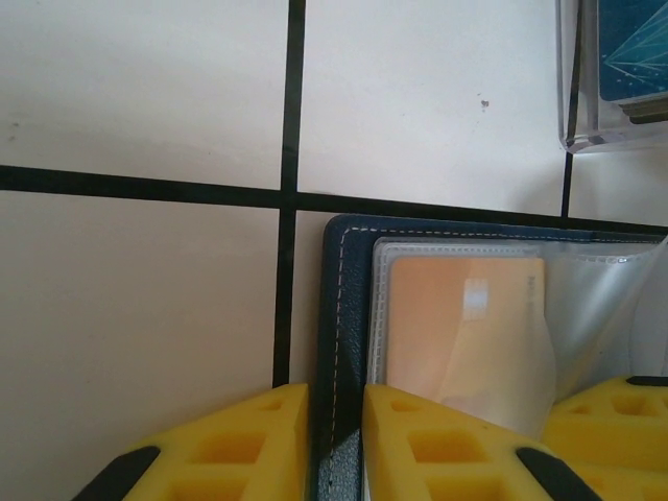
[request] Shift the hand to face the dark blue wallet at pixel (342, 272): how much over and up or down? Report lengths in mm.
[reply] That's 1 mm to the right and 27 mm up.
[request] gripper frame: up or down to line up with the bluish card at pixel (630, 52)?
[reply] In the gripper's own frame, pointing straight at the bluish card at pixel (630, 52) requires the gripper to move up.
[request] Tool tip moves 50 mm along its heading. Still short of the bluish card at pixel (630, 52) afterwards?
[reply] Yes.
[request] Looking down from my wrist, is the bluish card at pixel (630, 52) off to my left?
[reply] No.
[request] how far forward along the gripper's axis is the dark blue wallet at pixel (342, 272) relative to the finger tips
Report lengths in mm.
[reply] Approx. 12 mm.
